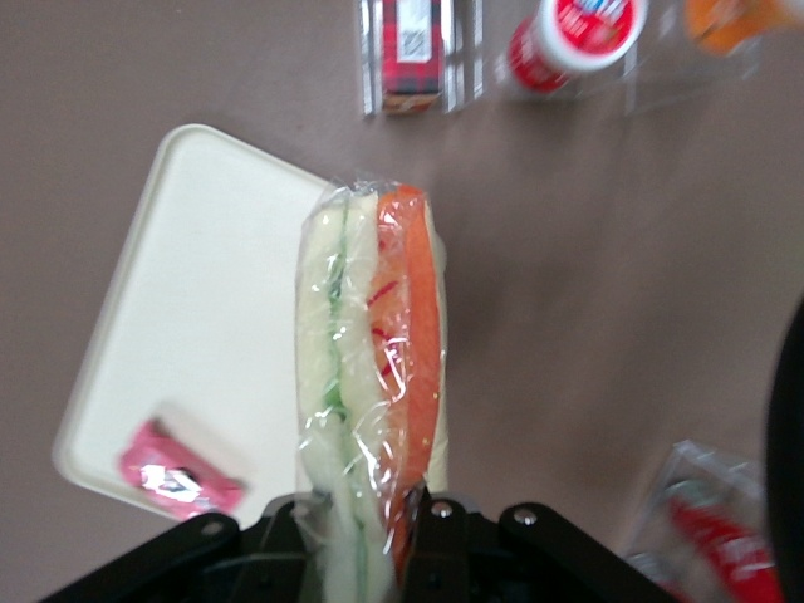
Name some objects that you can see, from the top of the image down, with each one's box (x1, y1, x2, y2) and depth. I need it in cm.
- red plaid box: [382, 0, 443, 113]; 30.7 cm
- red bottle white cap: [531, 0, 647, 75]; 25.3 cm
- clear plastic container: [358, 0, 484, 116]; 30.6 cm
- clear plastic container: [484, 0, 760, 116]; 41.5 cm
- white tray: [54, 124, 328, 526]; 45.5 cm
- pink candy packet: [118, 420, 244, 520]; 47.2 cm
- clear plastic container: [623, 441, 783, 603]; 50.1 cm
- red tube: [627, 553, 692, 603]; 53.8 cm

